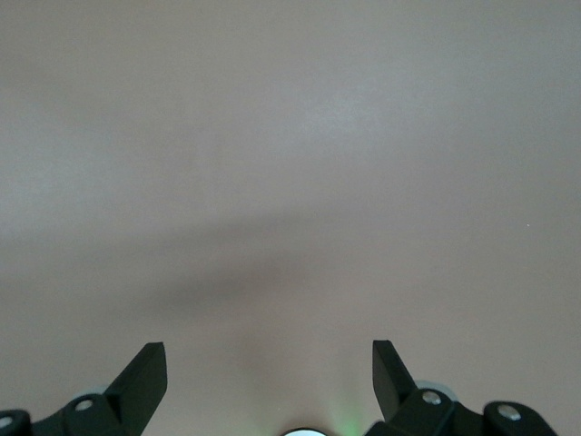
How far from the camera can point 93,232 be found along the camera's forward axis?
0.66 metres

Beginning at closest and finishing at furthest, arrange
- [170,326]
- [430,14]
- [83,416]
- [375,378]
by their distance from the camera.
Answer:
[83,416] < [375,378] < [430,14] < [170,326]

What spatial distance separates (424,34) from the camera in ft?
1.90

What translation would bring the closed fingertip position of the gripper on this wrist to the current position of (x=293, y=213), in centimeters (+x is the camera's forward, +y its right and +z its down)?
(47.9, 1.2, -7.2)

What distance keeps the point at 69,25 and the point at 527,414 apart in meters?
0.77

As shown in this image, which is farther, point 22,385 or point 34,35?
point 22,385

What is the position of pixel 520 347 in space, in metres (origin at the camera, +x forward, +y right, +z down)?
(0.680, 0.445, 0.250)

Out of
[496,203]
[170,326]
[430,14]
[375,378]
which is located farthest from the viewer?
[170,326]

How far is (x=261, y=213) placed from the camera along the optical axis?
0.65 m

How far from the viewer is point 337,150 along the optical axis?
24.41 inches

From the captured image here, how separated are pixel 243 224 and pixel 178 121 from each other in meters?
0.22

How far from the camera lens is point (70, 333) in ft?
2.29

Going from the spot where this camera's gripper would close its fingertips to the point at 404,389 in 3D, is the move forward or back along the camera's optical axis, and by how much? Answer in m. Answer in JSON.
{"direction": "back", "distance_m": 0.050}

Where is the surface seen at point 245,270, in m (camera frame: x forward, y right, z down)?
(0.667, -0.090, 0.096)

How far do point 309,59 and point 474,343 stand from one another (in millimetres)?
615

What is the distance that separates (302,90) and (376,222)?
0.27 m

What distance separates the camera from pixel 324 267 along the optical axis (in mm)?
661

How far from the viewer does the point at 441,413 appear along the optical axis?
98 mm

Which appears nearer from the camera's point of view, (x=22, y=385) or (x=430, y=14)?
(x=430, y=14)

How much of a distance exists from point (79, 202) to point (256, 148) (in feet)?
1.14

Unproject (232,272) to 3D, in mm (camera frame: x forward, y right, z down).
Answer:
(668, -114, 100)

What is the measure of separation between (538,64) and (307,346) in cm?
64.8

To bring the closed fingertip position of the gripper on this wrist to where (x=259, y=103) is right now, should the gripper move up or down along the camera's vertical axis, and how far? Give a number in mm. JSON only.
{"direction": "up", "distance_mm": 261}

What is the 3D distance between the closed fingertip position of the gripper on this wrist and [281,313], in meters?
0.53

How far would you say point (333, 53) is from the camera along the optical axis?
58.8 centimetres

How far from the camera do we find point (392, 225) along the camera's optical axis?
64.2 cm

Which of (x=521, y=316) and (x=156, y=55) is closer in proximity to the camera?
(x=156, y=55)
